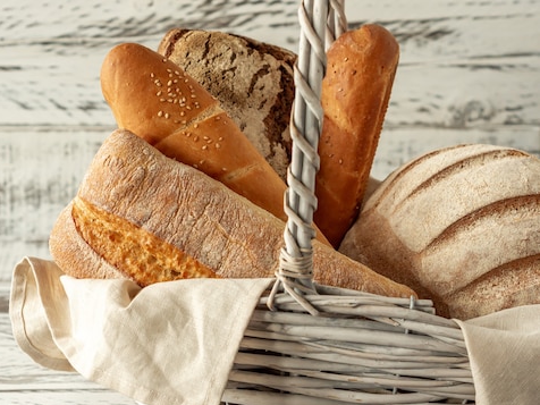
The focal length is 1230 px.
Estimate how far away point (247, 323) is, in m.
0.802
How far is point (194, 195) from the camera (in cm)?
90.3
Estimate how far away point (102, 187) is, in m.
0.915
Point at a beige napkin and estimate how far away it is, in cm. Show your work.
Position in the image: (135, 332)
Edges: (10, 310), (235, 351)
Apparent size = √((235 - 10)² + (351 - 310)²) = 229 px
Actual size ≈ 15.3 cm
Distance = focal length · actual size / apparent size = 1230 · 15.3 / 229 = 82.2 cm
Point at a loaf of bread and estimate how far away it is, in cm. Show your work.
Position in the image: (179, 225)
Edges: (74, 201), (411, 293)
Apparent size = √((411 - 74)² + (293 - 201)²) = 349 px
Actual size ≈ 25.6 cm
Distance = focal length · actual size / apparent size = 1230 · 25.6 / 349 = 90.2 cm
